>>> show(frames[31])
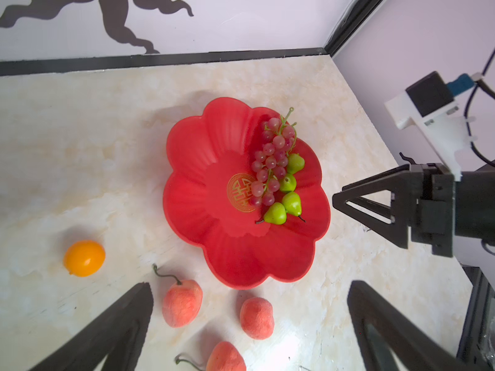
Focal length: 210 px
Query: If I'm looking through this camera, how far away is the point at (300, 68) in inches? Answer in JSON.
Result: {"answer_in": 20.3}
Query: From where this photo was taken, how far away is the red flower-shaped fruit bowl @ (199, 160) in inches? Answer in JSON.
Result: {"answer_in": 11.7}
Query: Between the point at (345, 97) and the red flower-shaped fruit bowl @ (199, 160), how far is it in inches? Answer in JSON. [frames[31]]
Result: {"answer_in": 18.8}
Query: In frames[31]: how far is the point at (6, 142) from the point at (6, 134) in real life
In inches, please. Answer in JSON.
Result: {"answer_in": 0.4}
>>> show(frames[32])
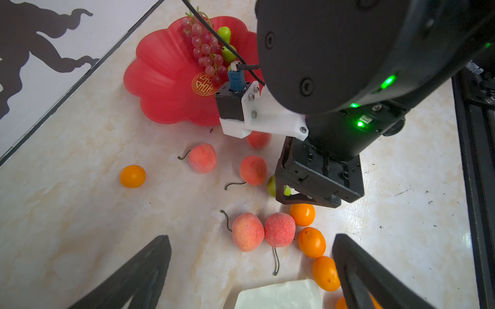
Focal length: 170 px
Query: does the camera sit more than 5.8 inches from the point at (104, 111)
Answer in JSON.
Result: {"answer": true}
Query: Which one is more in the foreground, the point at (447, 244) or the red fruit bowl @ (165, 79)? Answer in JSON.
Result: {"answer": "point at (447, 244)"}
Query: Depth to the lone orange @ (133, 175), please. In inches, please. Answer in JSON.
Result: {"answer_in": 9.8}
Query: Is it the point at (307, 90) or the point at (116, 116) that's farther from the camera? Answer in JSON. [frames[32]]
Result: {"answer": "point at (116, 116)"}
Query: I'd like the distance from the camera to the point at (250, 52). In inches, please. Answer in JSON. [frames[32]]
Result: {"answer_in": 13.6}
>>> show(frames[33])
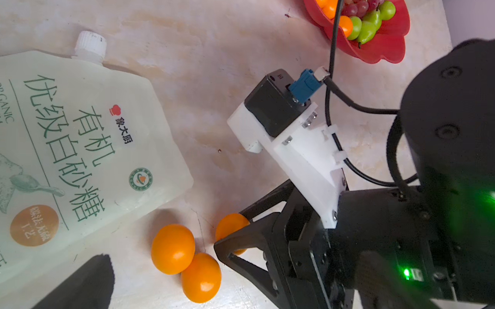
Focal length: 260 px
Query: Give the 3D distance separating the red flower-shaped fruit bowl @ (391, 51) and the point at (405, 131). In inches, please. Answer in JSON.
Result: {"answer_in": 14.2}
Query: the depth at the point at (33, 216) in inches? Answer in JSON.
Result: {"answer_in": 6.5}
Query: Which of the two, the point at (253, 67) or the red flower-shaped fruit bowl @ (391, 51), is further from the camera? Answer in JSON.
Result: {"answer": "red flower-shaped fruit bowl @ (391, 51)"}
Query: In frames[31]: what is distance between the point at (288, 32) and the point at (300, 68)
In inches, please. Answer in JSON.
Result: {"answer_in": 3.6}
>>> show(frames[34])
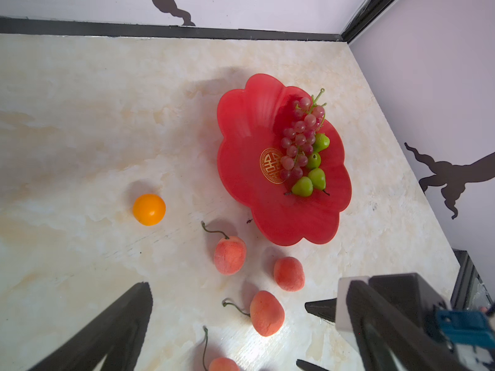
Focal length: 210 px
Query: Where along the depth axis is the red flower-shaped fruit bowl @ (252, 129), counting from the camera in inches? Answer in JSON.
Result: {"answer_in": 13.5}
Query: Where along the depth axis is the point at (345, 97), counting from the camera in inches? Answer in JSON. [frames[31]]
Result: {"answer_in": 22.3}
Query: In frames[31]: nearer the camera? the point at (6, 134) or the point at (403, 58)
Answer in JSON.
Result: {"answer": "point at (6, 134)"}
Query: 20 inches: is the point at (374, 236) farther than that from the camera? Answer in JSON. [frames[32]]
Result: {"answer": false}
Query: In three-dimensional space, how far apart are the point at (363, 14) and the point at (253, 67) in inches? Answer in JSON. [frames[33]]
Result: {"answer_in": 9.1}
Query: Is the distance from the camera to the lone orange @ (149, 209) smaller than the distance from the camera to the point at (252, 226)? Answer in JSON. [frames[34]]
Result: {"answer": true}
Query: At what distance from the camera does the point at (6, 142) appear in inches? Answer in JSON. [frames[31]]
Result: {"answer_in": 8.7}
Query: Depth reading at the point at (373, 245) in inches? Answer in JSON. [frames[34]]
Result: {"answer_in": 17.0}
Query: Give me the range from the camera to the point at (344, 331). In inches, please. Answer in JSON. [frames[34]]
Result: {"answer_in": 4.7}
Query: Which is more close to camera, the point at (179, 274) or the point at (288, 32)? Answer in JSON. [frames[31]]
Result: {"answer": "point at (179, 274)"}
